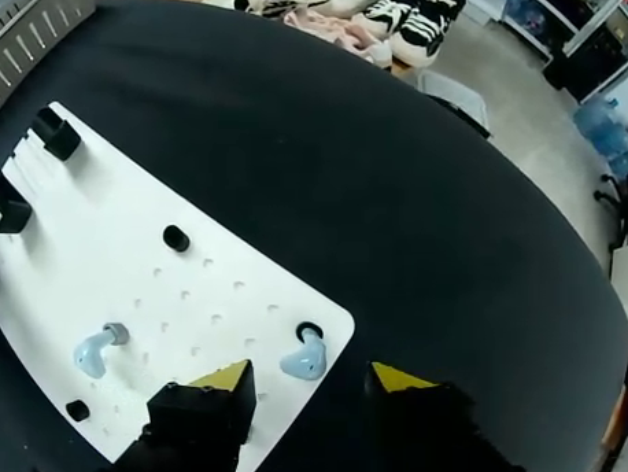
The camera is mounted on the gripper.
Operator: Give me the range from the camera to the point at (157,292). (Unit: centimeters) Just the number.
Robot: 13.0
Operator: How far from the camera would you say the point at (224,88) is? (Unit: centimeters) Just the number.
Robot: 17.7
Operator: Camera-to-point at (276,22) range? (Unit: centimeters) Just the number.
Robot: 20.6
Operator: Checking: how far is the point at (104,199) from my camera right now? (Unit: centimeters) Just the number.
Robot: 13.9
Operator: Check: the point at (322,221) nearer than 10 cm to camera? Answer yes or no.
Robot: no
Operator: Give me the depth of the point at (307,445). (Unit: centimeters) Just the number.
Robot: 12.4
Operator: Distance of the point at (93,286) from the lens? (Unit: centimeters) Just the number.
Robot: 12.5
